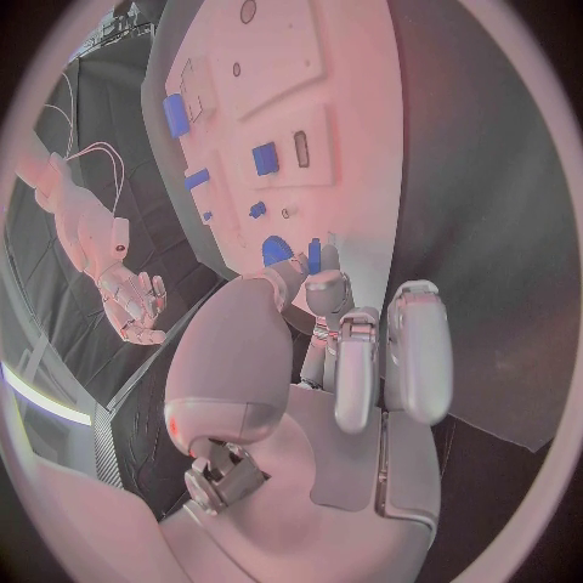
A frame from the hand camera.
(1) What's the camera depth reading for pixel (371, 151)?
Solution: 3.5 in.
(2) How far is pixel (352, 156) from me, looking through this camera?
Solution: 3.9 in.
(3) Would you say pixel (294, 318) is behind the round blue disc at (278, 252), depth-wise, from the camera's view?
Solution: Yes.
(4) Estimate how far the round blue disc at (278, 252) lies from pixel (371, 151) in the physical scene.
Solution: 5.2 in.
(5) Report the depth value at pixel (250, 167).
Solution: 6.3 in.
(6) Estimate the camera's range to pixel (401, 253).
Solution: 4.6 in.
